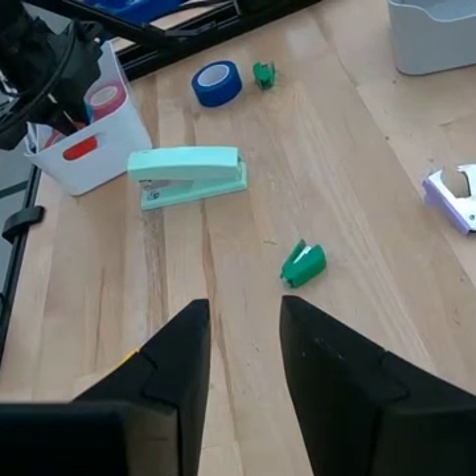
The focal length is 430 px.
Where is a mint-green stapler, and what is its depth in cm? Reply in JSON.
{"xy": [183, 173], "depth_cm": 42.6}
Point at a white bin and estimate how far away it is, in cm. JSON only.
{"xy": [118, 132], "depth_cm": 48.3}
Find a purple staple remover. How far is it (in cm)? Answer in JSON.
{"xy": [468, 209], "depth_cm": 32.0}
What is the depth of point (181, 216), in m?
0.450
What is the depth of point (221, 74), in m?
0.531
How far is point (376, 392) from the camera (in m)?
0.061
